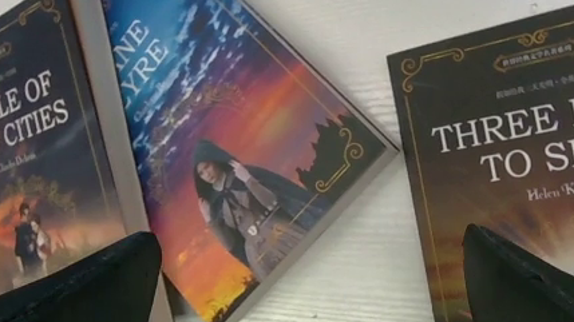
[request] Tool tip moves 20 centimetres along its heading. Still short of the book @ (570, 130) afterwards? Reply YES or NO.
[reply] NO.
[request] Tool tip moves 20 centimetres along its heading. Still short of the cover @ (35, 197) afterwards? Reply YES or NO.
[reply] NO.
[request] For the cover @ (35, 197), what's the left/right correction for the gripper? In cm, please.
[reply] Left by 16.9 centimetres.
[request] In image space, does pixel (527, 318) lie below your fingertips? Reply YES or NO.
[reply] YES.
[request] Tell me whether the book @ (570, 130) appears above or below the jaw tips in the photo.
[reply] Above.
